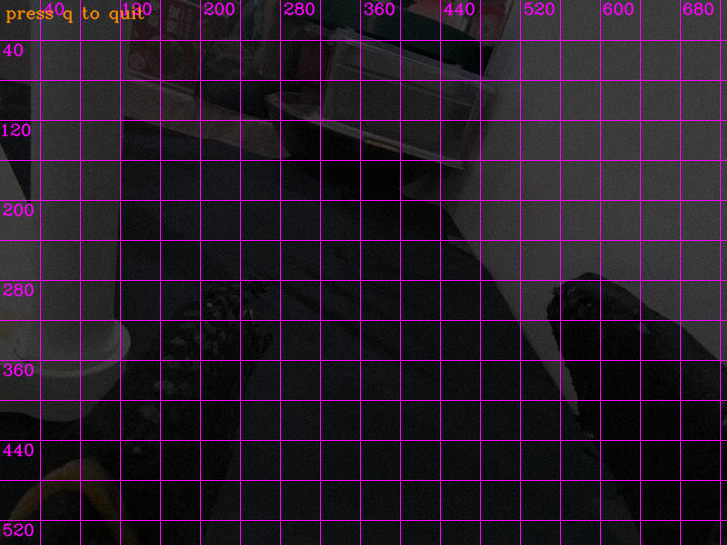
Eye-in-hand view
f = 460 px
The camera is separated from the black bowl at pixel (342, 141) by 80.7 centimetres.
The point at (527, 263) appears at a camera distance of 57.7 centimetres.
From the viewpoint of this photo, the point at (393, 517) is 25.7 centimetres away.
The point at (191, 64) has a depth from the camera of 109.0 centimetres.
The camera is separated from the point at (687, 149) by 39.3 centimetres.
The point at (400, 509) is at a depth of 26.3 centimetres.
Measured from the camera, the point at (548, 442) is 36.0 centimetres away.
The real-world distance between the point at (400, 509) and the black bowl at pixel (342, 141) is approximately 65.4 centimetres.
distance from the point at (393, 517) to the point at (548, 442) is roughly 16.5 centimetres
